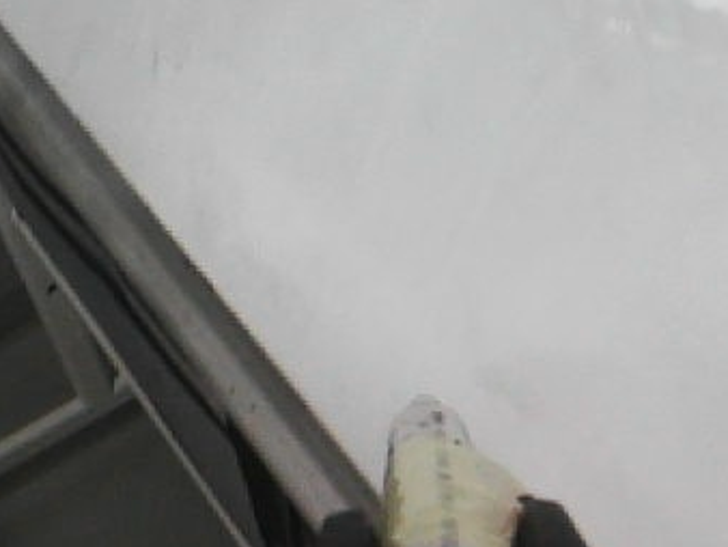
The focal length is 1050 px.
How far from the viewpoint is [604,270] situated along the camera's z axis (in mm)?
209

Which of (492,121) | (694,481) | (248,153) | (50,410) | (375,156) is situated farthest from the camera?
(50,410)

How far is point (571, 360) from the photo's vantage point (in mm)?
214

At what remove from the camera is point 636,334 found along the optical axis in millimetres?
204

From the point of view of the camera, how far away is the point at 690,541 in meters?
0.195

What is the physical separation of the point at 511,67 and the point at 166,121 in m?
0.120

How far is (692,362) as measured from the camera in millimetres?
195

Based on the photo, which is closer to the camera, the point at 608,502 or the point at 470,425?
the point at 608,502

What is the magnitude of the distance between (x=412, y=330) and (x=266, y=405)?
52mm

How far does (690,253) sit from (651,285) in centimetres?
1.0

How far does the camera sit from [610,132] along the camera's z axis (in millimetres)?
207

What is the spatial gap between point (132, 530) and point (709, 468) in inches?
43.30

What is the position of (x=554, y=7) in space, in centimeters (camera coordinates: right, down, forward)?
(3.9, -5.5, 21.7)

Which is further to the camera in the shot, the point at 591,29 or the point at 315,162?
the point at 315,162

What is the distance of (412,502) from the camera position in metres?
0.117

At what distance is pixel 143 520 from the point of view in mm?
1220

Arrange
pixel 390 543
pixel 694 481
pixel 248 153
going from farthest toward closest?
pixel 248 153 → pixel 694 481 → pixel 390 543

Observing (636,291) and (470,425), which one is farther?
(470,425)

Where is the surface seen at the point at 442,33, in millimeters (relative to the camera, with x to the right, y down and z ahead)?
(18, -54, 237)

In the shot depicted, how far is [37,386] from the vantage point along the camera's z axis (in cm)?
132.5

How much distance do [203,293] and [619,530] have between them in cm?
13.9

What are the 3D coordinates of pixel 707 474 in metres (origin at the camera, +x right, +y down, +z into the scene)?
(0.064, 0.038, 0.193)

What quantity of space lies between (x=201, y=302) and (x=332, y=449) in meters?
0.061
